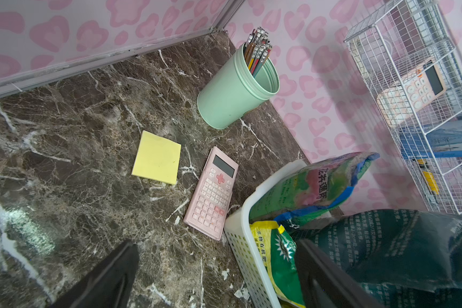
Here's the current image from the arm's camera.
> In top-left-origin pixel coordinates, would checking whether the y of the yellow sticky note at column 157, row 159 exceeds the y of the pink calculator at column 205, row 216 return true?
no
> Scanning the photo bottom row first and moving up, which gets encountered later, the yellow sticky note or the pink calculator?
the yellow sticky note
